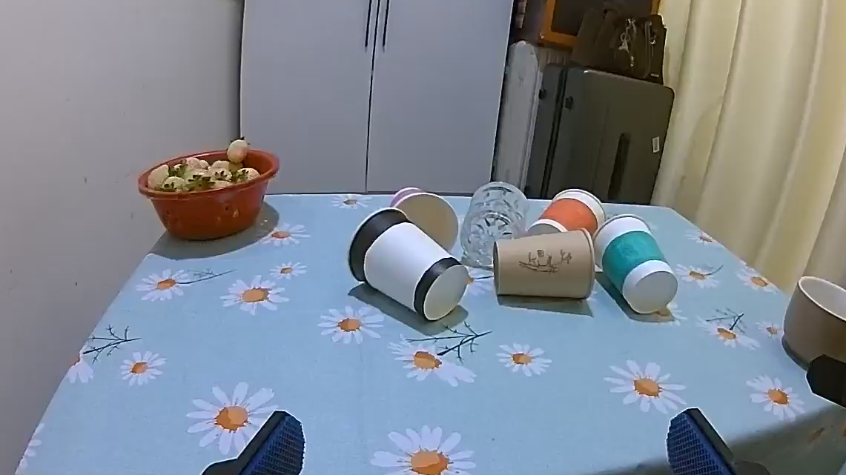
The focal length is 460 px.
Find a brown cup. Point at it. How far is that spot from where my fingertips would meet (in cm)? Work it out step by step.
Where the fingertips would meet: at (487, 408), depth ≈ 13.1 cm
Brown cup: at (537, 265), depth ≈ 41.5 cm
Ahead = object depth - fingertip depth = 41.5 - 13.1 = 28.4 cm
Right of the fingertips ≈ 4.5 cm
Down from the fingertips ≈ -5.6 cm
Distance = sqrt(ahead^2 + right^2 + down^2) = sqrt(28.4^2 + 4.5^2 + (-5.6)^2) = 29.3 cm
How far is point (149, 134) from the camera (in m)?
0.81
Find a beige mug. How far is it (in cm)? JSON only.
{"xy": [826, 319], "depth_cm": 35.6}
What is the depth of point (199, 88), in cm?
108.0
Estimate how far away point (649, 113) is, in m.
1.32
